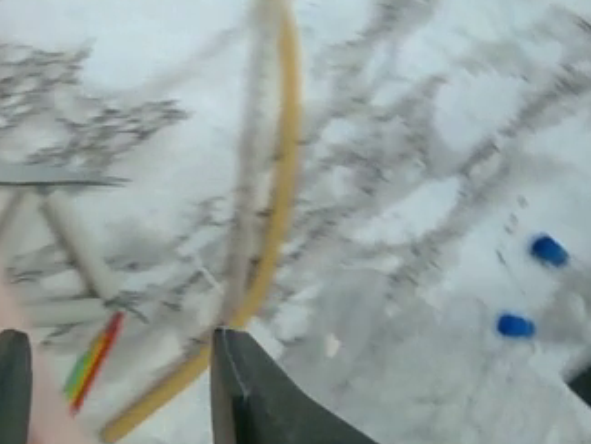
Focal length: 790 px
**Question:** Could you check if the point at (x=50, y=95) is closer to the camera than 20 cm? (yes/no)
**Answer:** no

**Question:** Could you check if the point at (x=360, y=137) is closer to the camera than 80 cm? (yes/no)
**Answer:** yes

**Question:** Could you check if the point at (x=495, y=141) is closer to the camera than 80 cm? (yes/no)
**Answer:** yes

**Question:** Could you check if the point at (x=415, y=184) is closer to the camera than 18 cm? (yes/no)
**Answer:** no

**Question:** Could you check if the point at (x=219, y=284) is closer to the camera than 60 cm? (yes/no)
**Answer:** yes

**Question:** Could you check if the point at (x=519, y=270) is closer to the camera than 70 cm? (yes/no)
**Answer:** yes

